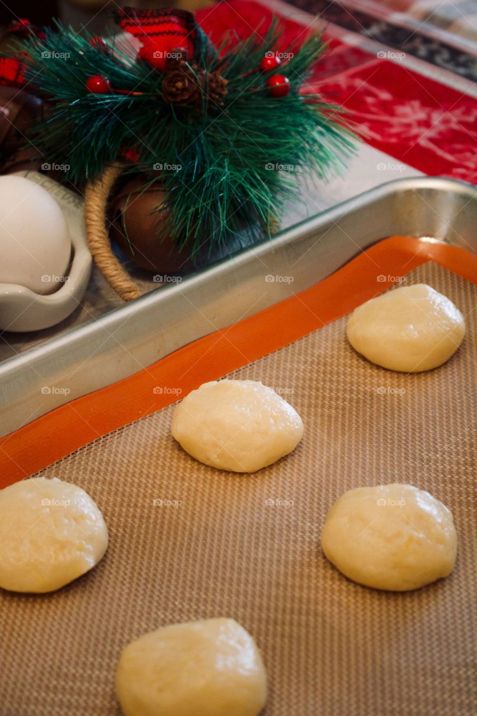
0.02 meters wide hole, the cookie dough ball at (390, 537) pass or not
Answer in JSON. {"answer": false}
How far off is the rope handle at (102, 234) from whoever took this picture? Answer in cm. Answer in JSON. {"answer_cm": 46.2}
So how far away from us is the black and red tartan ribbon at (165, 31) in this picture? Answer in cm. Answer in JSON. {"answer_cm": 46.0}
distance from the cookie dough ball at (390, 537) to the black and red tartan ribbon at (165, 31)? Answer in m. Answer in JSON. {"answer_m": 0.241}
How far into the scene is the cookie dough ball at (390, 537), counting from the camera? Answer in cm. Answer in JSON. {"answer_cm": 38.5}
